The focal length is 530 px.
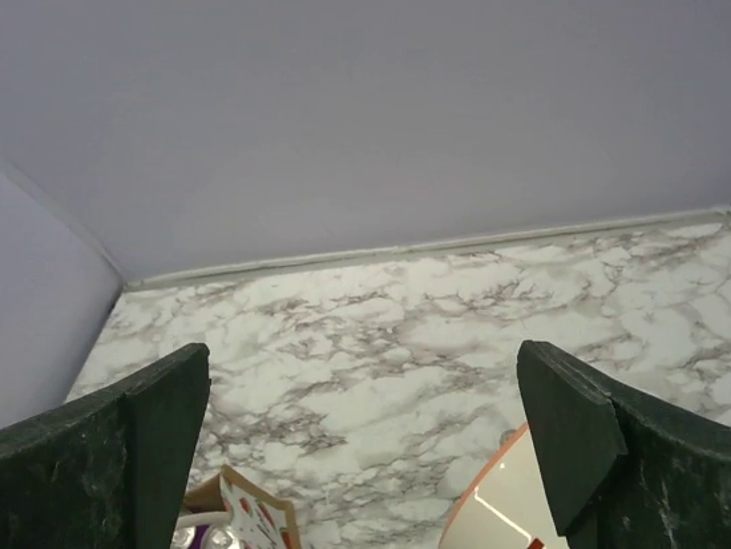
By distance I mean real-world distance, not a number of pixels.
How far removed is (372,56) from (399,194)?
0.231 metres

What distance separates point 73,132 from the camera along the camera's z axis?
2.769ft

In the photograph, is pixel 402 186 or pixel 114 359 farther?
pixel 114 359

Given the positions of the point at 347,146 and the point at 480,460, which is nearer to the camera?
the point at 480,460

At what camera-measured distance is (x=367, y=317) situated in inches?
33.16

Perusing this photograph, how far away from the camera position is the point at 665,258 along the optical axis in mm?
736

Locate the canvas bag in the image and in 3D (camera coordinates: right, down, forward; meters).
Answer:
(255, 539), at (-0.110, 0.266, 0.522)

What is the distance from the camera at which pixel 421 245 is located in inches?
35.72

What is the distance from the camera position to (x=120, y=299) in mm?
1078

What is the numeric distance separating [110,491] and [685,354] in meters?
0.708

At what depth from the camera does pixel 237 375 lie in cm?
84.7

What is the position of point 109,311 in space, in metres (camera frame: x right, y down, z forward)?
(-0.523, 0.077, 1.088)

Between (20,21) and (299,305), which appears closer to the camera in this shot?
(20,21)

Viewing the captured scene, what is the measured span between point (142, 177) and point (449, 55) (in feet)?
1.799

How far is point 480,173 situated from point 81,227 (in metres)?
0.759

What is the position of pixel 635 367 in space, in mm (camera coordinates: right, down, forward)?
(345, 119, 646)

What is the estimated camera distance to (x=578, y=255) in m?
0.789

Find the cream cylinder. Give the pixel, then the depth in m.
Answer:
(512, 536), 0.351 m

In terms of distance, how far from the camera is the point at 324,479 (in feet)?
2.244
